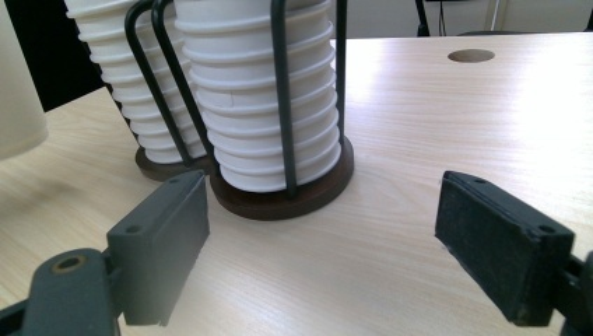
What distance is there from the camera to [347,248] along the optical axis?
0.167 m

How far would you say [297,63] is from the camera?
0.153 m

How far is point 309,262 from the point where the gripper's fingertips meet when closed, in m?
0.068

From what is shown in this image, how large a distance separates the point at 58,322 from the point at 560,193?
227 mm

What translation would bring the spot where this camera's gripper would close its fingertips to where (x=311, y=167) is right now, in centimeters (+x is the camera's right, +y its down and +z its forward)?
(0.1, -0.7, 7.7)

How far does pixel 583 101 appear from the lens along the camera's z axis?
245 millimetres

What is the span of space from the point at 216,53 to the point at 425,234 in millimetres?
144

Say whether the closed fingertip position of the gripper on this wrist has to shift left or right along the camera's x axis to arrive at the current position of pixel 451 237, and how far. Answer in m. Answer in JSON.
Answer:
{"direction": "right", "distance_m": 0.037}

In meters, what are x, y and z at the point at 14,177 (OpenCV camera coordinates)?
(-0.285, 0.010, 0.306)

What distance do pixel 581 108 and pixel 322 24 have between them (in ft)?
0.749

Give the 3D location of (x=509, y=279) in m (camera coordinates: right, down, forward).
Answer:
(0.048, 0.025, 0.068)

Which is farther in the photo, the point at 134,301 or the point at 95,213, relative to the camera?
the point at 95,213

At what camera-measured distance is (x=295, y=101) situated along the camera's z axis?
6.32 inches

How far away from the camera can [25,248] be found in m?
0.213

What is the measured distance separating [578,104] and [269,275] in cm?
27.7

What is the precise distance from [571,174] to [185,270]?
0.223 meters

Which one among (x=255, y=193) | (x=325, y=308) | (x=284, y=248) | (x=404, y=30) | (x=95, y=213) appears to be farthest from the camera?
(x=404, y=30)

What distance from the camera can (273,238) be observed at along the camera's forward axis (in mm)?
182

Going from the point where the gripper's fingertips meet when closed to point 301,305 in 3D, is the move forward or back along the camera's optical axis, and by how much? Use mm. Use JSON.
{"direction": "forward", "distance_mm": 32}

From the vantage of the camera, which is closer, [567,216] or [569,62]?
[567,216]

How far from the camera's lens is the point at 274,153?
174 mm

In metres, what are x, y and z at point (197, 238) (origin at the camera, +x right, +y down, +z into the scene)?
(-0.029, 0.021, 0.090)

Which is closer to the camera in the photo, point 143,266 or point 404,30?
point 143,266

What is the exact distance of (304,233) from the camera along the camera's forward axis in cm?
18.1

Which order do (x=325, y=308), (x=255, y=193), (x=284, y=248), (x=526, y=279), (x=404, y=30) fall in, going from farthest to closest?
(x=404, y=30)
(x=255, y=193)
(x=284, y=248)
(x=325, y=308)
(x=526, y=279)

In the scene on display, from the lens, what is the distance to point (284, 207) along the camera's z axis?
187 mm

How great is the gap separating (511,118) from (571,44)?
0.197 metres
